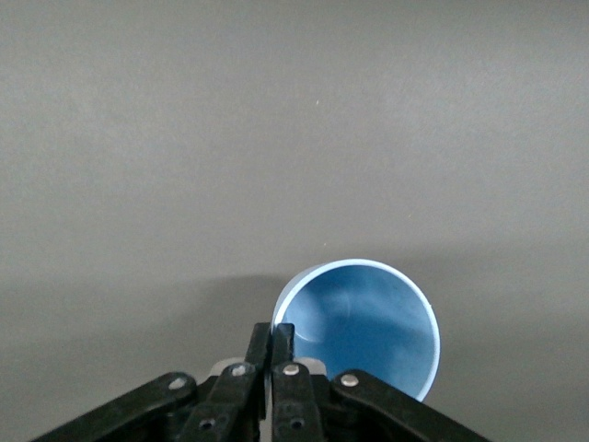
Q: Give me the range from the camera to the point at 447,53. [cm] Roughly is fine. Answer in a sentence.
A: It's 30 cm away.
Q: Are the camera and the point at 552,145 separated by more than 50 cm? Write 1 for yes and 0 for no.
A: 0
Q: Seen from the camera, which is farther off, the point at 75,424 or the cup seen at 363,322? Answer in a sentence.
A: The cup seen at 363,322, it's more distant.
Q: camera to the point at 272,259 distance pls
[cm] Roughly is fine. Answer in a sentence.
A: I'd estimate 30 cm.
